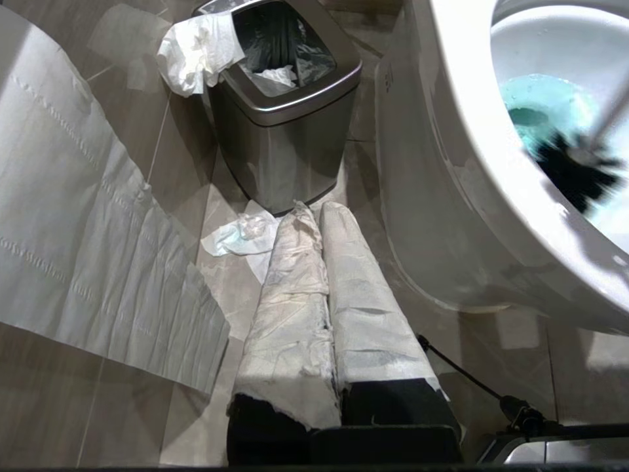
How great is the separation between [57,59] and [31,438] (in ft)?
0.992

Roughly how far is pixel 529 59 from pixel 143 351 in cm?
58.2

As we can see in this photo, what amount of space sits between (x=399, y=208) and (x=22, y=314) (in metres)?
0.664

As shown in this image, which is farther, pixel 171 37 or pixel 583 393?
pixel 583 393

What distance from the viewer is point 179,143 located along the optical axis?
636mm

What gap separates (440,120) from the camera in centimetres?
42.9

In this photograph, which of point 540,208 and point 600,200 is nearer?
point 540,208

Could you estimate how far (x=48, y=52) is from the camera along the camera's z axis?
0.510ft

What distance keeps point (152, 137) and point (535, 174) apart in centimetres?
42.4

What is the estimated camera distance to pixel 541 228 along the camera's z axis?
347 mm

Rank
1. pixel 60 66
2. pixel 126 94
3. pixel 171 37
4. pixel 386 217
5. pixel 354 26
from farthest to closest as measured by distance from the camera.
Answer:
pixel 354 26 > pixel 386 217 > pixel 171 37 > pixel 126 94 > pixel 60 66

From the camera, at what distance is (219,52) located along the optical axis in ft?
1.808

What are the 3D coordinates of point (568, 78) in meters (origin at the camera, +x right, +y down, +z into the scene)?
(0.337, -0.210, 0.601)

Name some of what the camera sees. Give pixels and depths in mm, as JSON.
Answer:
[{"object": "toilet brush", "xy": [574, 166], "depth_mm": 589}]

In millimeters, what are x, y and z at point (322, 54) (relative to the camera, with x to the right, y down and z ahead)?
(10, -259, 613)

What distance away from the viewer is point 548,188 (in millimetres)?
365

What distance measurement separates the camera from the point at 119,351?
25.3cm

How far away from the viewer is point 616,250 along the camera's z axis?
1.137 feet
